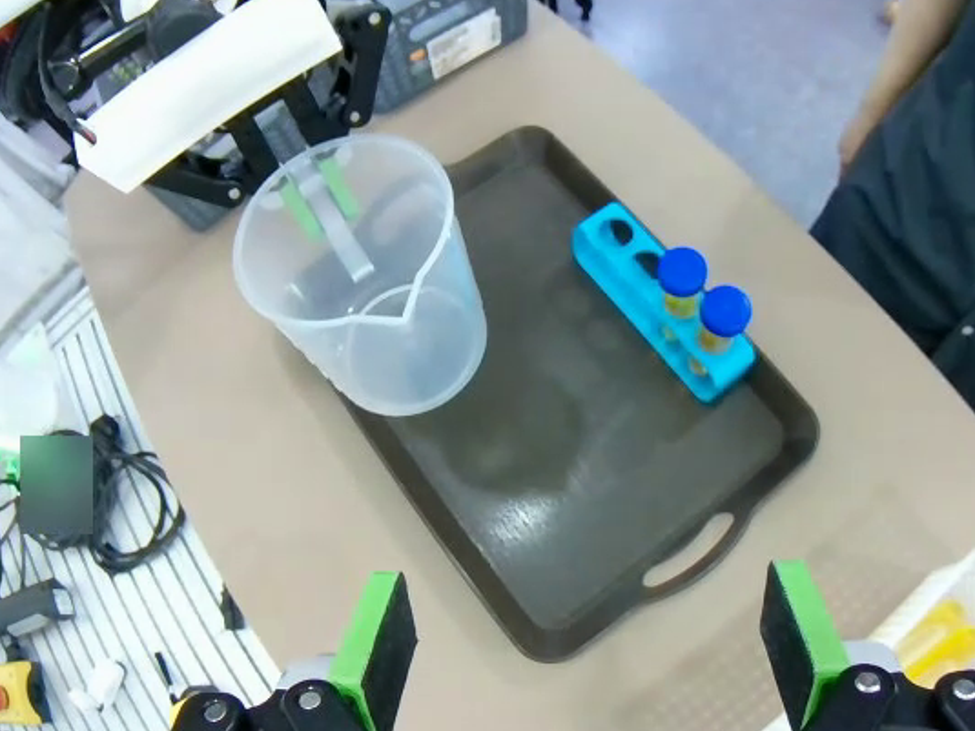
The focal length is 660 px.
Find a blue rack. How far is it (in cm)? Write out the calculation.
Position in the image: (616, 252)
Edges: (585, 219), (735, 382)
Size in the image = √((735 − 585)² + (382 − 219)²) = 222 px
Physical size ≈ 17.6 cm
Distance from the camera = focal length × physical size ÷ size in the image = 660 × 17.6 ÷ 222 = 52.3 cm
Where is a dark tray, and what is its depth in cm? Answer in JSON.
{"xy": [574, 463], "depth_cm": 51.3}
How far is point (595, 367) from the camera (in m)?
0.54
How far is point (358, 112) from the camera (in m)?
0.26
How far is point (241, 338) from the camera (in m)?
0.56
